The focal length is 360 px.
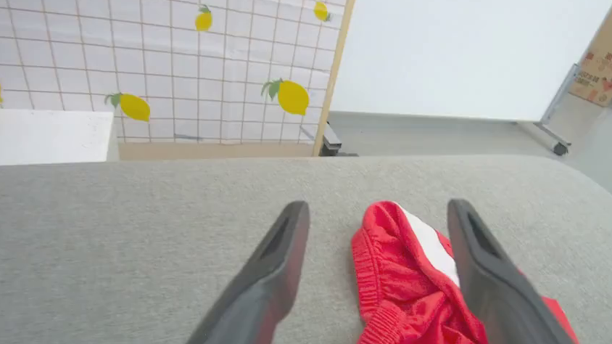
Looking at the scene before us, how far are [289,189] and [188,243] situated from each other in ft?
0.36

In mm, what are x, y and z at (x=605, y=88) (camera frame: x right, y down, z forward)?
(2163, -622, 2260)

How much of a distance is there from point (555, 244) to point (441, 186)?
0.459 ft

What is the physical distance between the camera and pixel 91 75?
74.9 centimetres

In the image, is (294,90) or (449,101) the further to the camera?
(449,101)

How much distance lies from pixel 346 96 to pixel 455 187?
0.77 metres

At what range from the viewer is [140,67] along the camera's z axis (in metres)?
0.76

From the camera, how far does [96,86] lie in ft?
2.50

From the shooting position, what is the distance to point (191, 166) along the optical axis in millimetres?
365

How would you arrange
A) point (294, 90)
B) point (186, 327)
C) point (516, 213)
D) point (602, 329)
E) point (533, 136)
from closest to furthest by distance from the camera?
point (186, 327), point (602, 329), point (516, 213), point (294, 90), point (533, 136)

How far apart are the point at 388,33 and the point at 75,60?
29.93 inches

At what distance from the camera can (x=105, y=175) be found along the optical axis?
33.4cm

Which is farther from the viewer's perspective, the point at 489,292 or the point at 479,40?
the point at 479,40

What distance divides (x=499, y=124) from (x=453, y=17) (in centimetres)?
66.9

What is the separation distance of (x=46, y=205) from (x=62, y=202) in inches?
0.41

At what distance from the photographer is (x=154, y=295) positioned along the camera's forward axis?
0.777 ft

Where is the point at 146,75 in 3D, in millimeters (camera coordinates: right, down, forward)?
(-319, -194, 776)

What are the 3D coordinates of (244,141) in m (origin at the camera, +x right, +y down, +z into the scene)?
(-0.153, -0.078, 0.930)

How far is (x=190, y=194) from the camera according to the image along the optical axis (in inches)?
12.89

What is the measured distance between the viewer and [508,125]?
1.52m

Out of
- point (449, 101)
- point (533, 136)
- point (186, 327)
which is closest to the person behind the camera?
point (186, 327)

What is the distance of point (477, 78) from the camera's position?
4.026ft

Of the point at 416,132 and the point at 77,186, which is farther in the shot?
the point at 416,132
